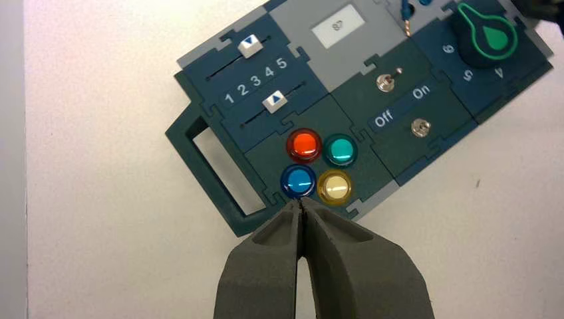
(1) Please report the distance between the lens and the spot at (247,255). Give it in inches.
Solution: 3.2 inches
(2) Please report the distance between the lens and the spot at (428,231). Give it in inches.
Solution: 13.8 inches
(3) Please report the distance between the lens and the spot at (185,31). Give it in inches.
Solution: 14.7 inches
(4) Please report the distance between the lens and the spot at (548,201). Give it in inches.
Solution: 14.1 inches
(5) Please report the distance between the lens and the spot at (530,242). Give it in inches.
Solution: 13.9 inches
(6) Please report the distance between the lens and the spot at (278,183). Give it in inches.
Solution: 10.3 inches
